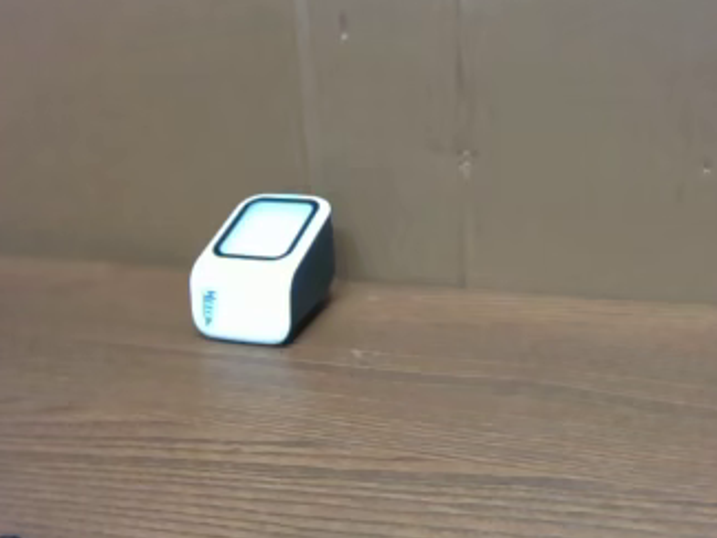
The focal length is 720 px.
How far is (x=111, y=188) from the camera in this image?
776mm

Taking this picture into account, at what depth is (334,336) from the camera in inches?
22.77

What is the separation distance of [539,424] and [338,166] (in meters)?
0.318

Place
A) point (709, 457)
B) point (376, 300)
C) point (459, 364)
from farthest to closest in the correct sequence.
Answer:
point (376, 300)
point (459, 364)
point (709, 457)

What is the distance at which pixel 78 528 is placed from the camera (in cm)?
38.9

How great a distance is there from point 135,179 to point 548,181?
1.380ft

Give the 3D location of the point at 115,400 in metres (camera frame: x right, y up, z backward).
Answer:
(-0.170, -0.093, -0.514)

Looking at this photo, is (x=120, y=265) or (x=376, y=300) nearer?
(x=376, y=300)

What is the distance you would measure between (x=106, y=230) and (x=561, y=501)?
59.8 cm

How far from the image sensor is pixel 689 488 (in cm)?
36.6

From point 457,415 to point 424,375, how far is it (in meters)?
0.058

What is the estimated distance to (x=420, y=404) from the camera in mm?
470

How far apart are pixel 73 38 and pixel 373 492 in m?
0.556

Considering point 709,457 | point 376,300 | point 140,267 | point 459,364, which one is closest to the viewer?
point 709,457

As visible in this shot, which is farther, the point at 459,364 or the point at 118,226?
the point at 118,226

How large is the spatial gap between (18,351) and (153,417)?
184mm

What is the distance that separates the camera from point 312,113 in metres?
0.649

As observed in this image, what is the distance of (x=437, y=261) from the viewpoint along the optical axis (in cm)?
65.4

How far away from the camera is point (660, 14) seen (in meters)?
0.513

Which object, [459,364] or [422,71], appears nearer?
[459,364]

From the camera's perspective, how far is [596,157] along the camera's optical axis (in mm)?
566

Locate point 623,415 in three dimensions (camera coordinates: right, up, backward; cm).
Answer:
(16.8, -9.3, -43.7)

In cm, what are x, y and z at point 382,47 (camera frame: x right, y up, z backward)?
(2.2, 18.2, -60.2)
